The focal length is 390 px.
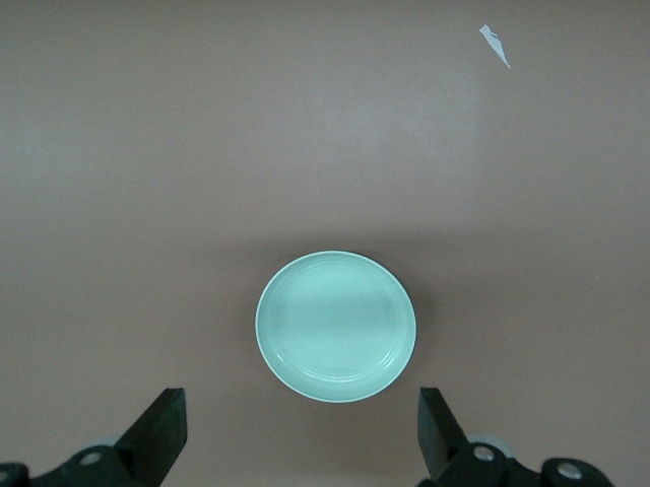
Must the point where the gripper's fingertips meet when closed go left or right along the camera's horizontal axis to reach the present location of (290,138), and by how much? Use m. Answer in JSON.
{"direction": "left", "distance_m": 0.034}

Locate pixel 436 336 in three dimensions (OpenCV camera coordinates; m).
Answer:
(0.137, 0.112, 0.499)

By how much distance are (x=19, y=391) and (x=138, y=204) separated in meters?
0.338

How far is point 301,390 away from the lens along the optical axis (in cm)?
50.0

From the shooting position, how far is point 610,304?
473 millimetres

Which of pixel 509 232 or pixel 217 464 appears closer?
pixel 509 232

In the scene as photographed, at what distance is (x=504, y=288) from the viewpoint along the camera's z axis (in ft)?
1.576

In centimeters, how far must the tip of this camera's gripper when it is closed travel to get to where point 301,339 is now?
34.9

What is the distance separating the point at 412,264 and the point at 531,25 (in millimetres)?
295

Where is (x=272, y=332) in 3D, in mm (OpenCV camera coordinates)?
(-71, 108, 502)

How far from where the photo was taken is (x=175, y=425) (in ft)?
0.459

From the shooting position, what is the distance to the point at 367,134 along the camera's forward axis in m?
0.462

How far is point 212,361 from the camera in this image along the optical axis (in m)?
0.530

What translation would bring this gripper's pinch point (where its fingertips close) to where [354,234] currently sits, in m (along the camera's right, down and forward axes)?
(0.043, -0.078, 0.320)

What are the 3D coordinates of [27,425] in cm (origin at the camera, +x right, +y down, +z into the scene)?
(-44.0, 26.0, 57.2)

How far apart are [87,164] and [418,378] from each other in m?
0.505

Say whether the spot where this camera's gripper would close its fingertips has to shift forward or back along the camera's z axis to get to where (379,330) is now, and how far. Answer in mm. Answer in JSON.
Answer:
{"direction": "forward", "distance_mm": 332}

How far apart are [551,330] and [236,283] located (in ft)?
1.315

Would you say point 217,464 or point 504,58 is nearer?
point 504,58

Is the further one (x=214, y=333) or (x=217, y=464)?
(x=217, y=464)

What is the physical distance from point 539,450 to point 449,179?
0.378 metres

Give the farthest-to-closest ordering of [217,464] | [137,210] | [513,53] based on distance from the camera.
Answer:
1. [217,464]
2. [137,210]
3. [513,53]

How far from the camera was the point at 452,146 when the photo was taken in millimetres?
456

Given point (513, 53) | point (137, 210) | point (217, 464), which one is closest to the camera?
point (513, 53)

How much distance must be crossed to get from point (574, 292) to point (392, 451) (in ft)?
1.027

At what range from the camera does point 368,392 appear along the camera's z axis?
1.621ft

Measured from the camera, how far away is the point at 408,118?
0.455 meters
